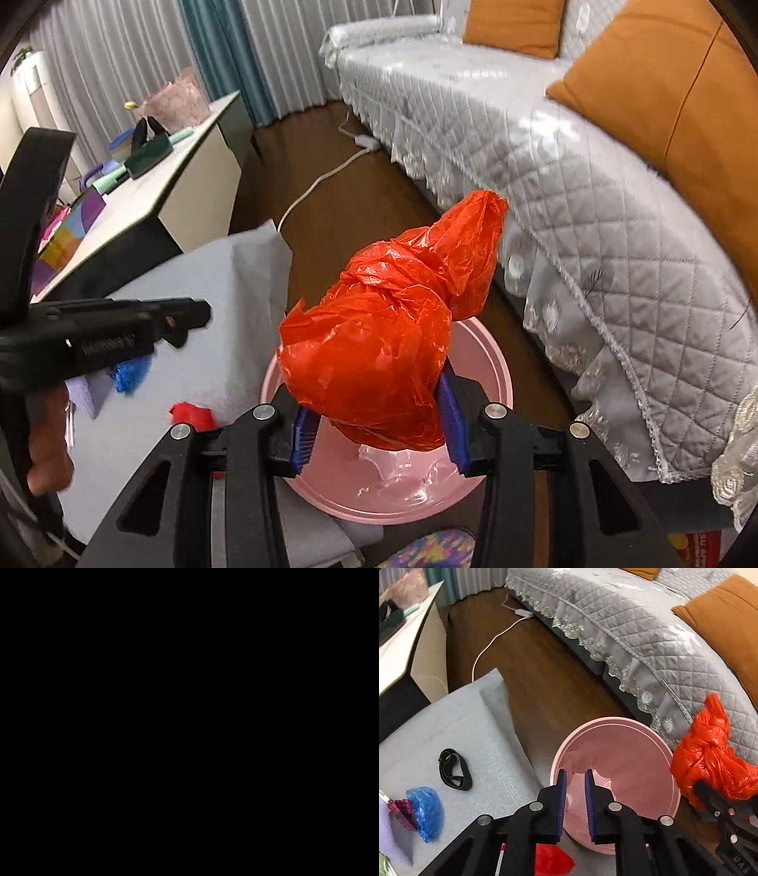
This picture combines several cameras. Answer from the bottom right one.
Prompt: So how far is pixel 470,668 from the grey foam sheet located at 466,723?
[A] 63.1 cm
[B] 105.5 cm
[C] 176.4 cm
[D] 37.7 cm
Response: [A]

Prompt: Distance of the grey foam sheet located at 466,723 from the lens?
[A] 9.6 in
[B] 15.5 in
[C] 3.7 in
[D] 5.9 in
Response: [A]

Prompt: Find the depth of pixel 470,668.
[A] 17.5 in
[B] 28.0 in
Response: [B]

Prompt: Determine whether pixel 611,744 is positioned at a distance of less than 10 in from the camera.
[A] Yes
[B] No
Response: [B]

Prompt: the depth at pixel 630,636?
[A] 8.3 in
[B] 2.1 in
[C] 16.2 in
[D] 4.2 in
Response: [C]

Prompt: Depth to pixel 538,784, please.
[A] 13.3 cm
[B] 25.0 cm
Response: [B]

